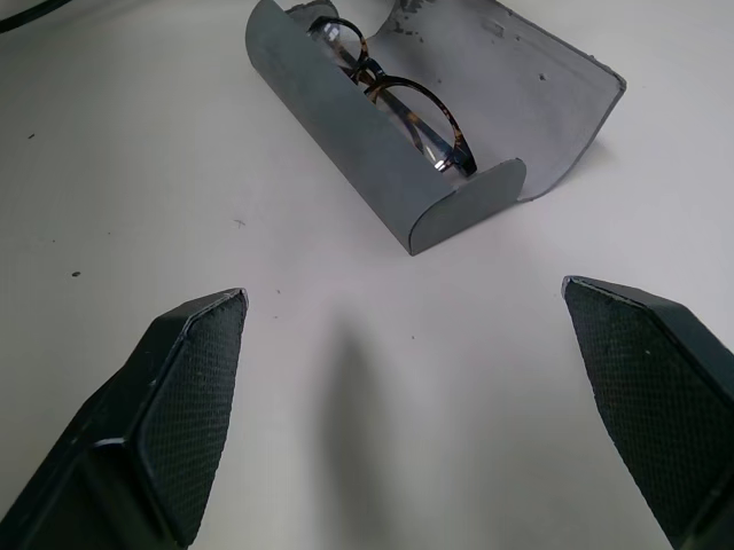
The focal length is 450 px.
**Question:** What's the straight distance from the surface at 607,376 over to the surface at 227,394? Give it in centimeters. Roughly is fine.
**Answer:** ~7 cm

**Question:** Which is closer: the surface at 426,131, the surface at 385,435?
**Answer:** the surface at 385,435

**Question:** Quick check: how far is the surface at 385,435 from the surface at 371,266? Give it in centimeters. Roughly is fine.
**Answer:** ~6 cm

